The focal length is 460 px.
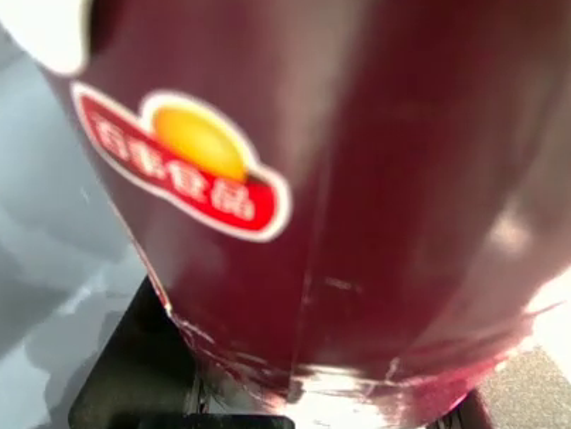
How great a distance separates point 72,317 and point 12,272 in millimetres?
38

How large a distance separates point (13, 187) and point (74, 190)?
3.0cm

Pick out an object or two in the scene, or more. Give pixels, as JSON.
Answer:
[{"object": "maroon chip can", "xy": [397, 173]}]

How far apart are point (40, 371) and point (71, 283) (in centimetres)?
4.1

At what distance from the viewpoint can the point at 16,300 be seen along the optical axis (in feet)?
0.695

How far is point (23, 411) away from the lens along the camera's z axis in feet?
0.620

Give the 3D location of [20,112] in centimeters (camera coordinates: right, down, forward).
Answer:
(-14.8, -5.7, 25.6)

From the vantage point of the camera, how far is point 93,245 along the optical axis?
0.232 m

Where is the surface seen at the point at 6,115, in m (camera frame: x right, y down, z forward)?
(-0.155, -0.055, 0.254)

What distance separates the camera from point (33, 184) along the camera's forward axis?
0.240m

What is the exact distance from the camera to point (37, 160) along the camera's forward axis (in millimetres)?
246

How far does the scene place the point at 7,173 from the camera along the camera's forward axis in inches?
9.47

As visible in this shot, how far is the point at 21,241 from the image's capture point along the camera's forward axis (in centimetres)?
22.6

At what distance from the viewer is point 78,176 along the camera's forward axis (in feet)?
0.807

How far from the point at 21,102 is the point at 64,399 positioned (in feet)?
0.542
